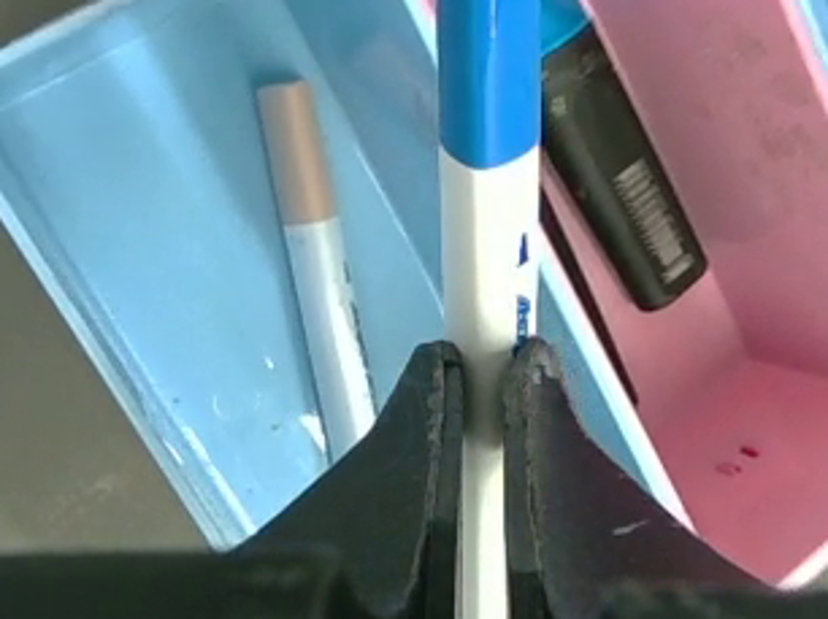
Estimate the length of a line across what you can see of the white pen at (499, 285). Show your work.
Actual size ≈ 1.2 cm
Edge pixels: (445, 285), (534, 285)
Apparent size = 534 - 445 = 89 px
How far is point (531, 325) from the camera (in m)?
0.142
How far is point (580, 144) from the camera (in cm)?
25.6
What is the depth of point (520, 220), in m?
0.132
